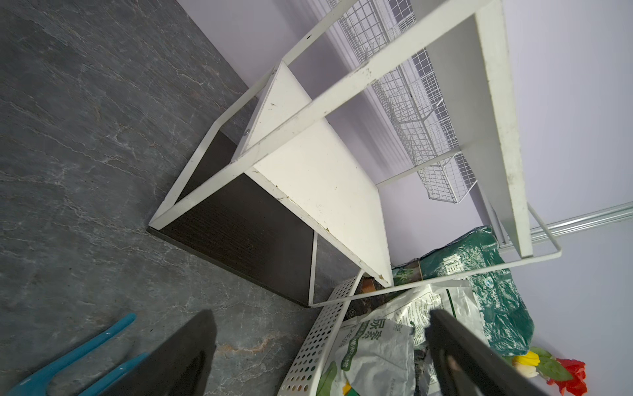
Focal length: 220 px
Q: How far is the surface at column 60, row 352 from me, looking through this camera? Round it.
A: 18 centimeters
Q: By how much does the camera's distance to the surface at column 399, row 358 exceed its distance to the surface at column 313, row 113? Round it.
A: 11 centimeters
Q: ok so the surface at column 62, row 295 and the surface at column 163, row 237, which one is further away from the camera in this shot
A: the surface at column 163, row 237
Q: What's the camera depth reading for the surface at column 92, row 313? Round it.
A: 20 centimeters
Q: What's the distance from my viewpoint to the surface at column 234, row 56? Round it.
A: 49 centimeters
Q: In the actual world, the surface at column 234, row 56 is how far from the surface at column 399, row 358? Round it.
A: 59 centimeters
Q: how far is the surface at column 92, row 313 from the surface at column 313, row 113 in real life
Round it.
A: 26 centimeters
